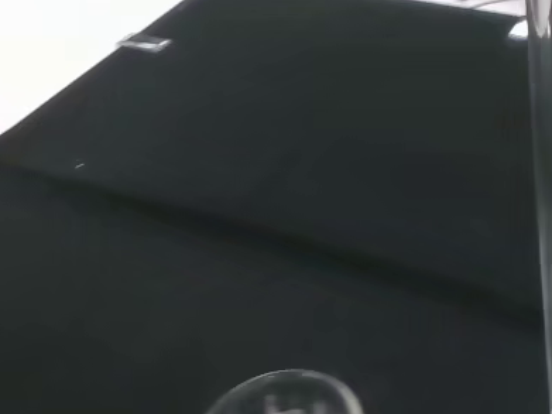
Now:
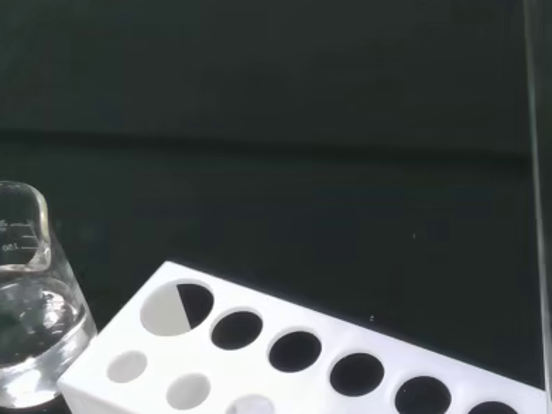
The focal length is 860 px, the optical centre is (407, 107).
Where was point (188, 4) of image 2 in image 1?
[480, 102]
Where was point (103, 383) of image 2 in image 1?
out of view
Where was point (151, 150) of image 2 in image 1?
[442, 292]
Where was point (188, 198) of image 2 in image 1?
[485, 372]
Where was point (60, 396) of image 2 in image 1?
out of view
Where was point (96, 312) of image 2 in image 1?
out of view
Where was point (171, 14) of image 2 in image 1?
[461, 112]
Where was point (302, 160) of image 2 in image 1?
out of view
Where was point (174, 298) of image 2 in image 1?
out of view
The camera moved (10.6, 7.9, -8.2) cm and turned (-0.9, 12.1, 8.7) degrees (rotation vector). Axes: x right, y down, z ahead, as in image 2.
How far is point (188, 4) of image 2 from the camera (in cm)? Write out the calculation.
Match in image 1: (480, 102)
Lens distortion: small
Corrected for the turn = (480, 102) rotated by (0.9, -12.1, -8.7) degrees = (296, 91)
Shift in x = 296 - 188 = 108 px
Pixels from centre = 296 - 407 = -111 px
Depth = (focal length · move right - pixels from centre · move ahead) / shift = (860 · 10.6 - (-111) · (-8.2)) / 108 = (9116 - 910.2) / 108 = 8205.8 / 108 = 76.0 cm
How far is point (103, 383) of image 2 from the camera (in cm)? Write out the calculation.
Match in image 1: out of view, so can't triangulate
Estimated depth ≈ 34.9 cm
